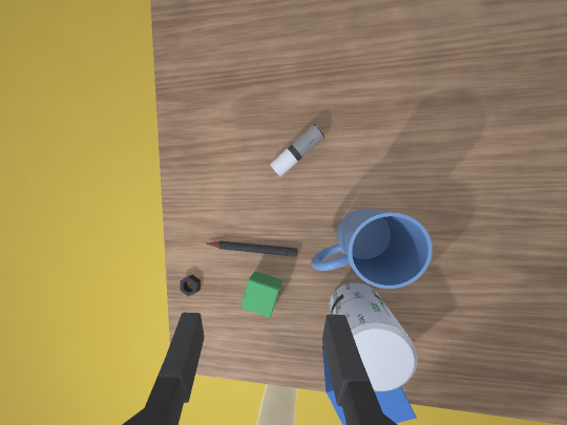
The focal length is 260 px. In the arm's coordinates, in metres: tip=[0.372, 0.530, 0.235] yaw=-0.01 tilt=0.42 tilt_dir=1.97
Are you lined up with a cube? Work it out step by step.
Cube: at (261, 294)
Where the gripper would land: (291, 252)
Offset right in the image ≈ -0.034 m
Offset up in the image ≈ -0.049 m
Image right, in the arm's axes = (cos(yaw), sin(yaw)) = (cos(-0.01), sin(-0.01)) = (1.000, -0.010)
Image up, in the arm's axes = (-sin(yaw), cos(yaw)) = (0.010, 1.000)
Move = offset right × image right + offset up × image up = -0.034 × (1.000, -0.010) + (-0.049) × (0.010, 1.000) = (-0.034, -0.049) m
Goal = tip + move = (0.372, 0.530) + (-0.034, -0.049) = (0.338, 0.481) m
Length of the move = √((-0.034)² + (-0.049)²) = 0.060 m
Lined up (within 0.02 m)? 0.060 ≥ 0.02, so no
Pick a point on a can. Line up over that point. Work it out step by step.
Can: at (376, 336)
Where the gripper would land: (291, 252)
Offset right in the image ≈ 0.082 m
Offset up in the image ≈ -0.049 m
Image right, in the arm's axes = (cos(yaw), sin(yaw)) = (cos(-0.01), sin(-0.01)) = (1.000, -0.010)
Image up, in the arm's axes = (-sin(yaw), cos(yaw)) = (0.010, 1.000)
Move = offset right × image right + offset up × image up = 0.082 × (1.000, -0.010) + (-0.049) × (0.010, 1.000) = (0.082, -0.050) m
Goal = tip + move = (0.372, 0.530) + (0.082, -0.050) = (0.454, 0.480) m
Length of the move = √(0.082² + (-0.050)²) = 0.096 m
Lined up before moving (within 0.02 m)? 0.096 ≥ 0.02, so no
